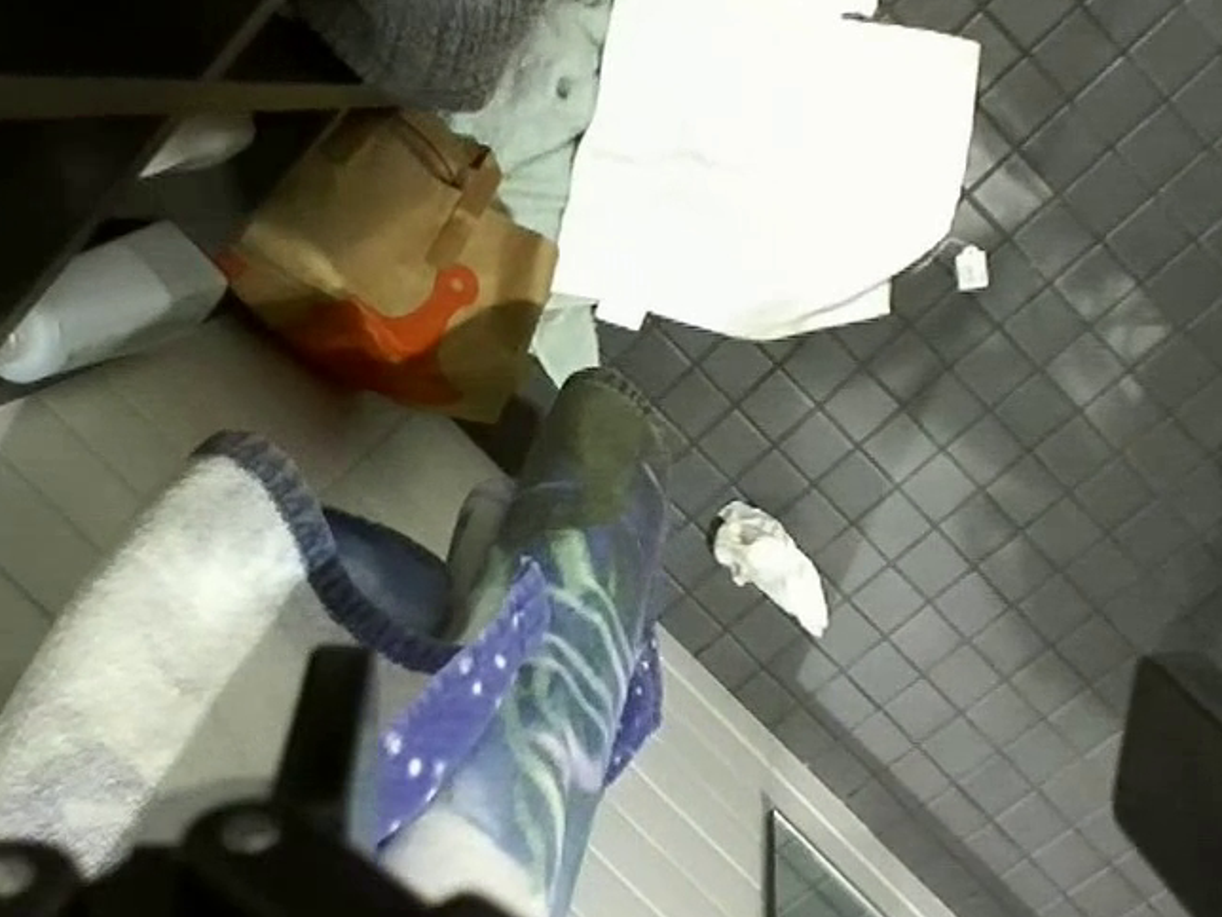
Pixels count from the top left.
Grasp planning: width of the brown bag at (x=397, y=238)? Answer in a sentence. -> That'd be about 215mm.
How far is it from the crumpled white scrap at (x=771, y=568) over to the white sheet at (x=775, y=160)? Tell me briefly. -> Best guess: 373mm.
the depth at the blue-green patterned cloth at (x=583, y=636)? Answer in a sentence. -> It's roughly 571mm from the lens.
